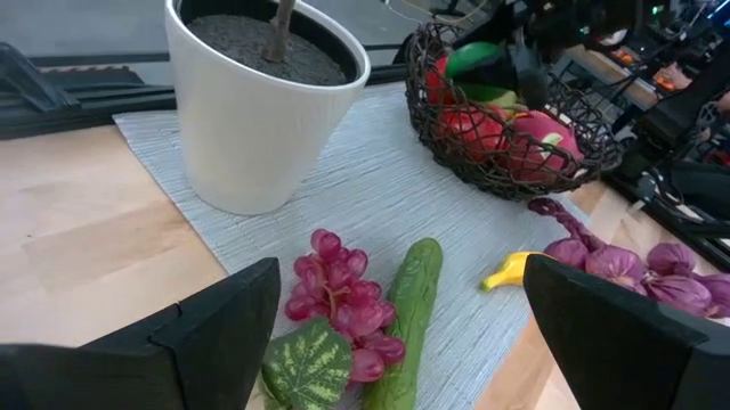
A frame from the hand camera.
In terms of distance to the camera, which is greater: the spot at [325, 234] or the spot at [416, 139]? The spot at [416, 139].
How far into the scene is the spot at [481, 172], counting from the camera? 17.3 inches.
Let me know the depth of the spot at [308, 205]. 13.4 inches.
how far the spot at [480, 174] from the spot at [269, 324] 15.3 inches.
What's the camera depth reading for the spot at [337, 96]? 8.9 inches.
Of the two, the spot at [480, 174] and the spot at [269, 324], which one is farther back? The spot at [480, 174].
